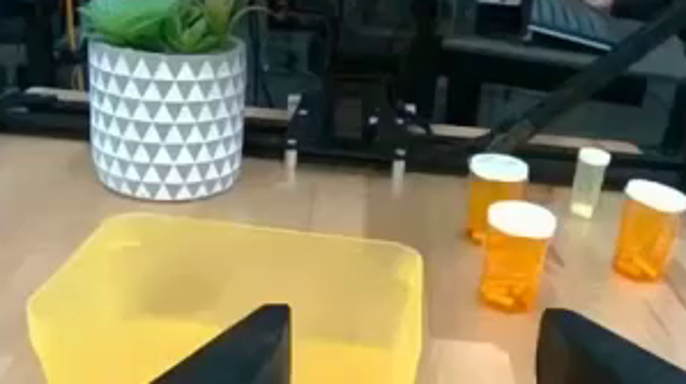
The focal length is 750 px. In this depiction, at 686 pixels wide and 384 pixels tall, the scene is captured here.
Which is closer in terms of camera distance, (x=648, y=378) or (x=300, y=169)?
(x=648, y=378)

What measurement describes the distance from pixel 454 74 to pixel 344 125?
408 millimetres

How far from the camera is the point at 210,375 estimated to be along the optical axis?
8.0cm

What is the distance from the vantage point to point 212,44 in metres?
0.626

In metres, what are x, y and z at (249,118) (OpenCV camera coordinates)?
(-0.102, -0.080, 0.822)

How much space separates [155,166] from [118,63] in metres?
0.088

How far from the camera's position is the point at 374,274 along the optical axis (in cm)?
44.0

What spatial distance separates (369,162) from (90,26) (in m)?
0.290

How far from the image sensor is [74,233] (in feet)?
1.853

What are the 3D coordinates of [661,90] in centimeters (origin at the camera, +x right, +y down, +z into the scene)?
(41.7, -13.2, 97.4)

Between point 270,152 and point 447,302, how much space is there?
307 mm

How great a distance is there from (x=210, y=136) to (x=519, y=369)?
32.6cm

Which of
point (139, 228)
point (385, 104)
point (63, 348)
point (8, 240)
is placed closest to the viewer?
point (63, 348)

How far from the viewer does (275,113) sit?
86.7 centimetres

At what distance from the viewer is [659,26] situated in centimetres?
70.2

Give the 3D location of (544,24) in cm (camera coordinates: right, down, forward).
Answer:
(30.5, -25.4, 113.5)

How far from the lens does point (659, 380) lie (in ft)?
0.255

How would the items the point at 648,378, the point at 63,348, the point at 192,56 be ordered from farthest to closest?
the point at 192,56 > the point at 63,348 > the point at 648,378

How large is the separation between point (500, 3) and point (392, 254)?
0.250 meters

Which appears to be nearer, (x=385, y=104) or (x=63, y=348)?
(x=63, y=348)

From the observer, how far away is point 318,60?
73.2cm

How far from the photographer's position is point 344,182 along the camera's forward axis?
28.09 inches
